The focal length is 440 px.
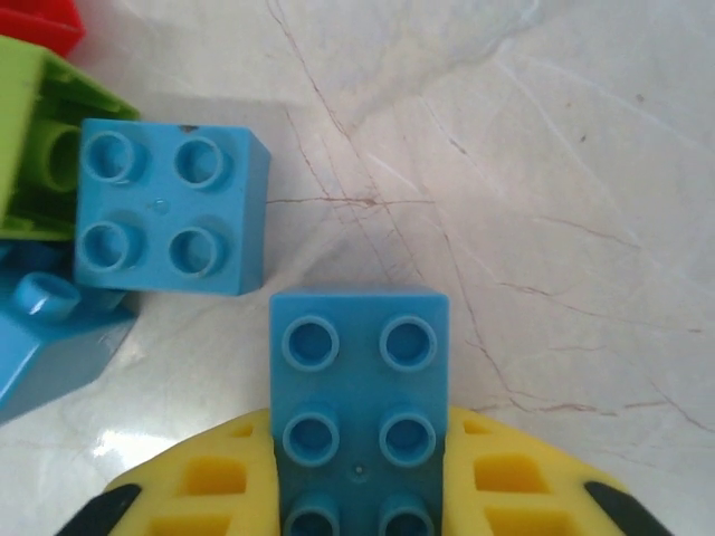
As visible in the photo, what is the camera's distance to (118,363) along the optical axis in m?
0.102

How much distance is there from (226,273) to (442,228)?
49 millimetres

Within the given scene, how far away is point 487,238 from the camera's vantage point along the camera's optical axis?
0.328ft

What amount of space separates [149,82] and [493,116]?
0.258 ft

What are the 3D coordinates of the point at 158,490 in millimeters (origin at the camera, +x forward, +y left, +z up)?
(61, 27, -31)

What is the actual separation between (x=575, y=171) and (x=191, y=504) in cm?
9.9

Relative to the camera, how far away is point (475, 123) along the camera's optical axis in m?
0.099

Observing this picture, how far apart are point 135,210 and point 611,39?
0.108m

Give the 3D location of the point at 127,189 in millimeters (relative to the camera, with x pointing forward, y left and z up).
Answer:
(80, 41, 15)

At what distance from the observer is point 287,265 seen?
10.1cm

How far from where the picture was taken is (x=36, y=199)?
0.266 ft

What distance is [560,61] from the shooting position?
0.323ft

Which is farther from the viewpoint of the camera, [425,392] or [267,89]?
[267,89]

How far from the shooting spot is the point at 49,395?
0.280 feet

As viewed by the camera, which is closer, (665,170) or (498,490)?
(498,490)

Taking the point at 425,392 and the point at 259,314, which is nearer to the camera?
the point at 425,392

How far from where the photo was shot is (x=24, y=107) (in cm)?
6.9

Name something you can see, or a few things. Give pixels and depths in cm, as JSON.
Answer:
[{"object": "tabletop", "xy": [559, 168], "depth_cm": 9.9}, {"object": "square blue brick", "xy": [168, 207], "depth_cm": 8.1}, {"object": "light blue brick", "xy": [360, 380], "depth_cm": 7.3}]
